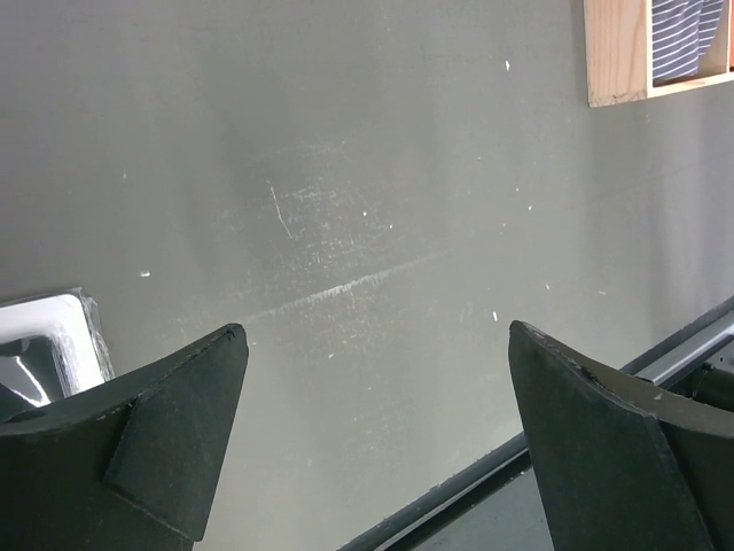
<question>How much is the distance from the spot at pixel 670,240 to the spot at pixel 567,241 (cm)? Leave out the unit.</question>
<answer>16.7</answer>
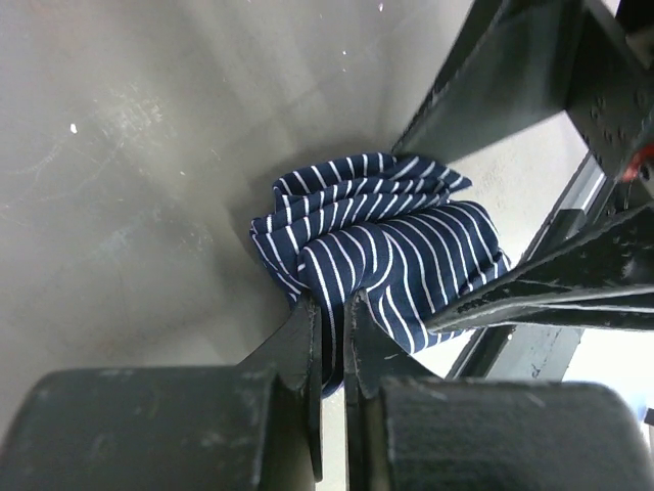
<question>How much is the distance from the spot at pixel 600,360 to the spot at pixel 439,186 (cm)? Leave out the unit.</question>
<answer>39.7</answer>
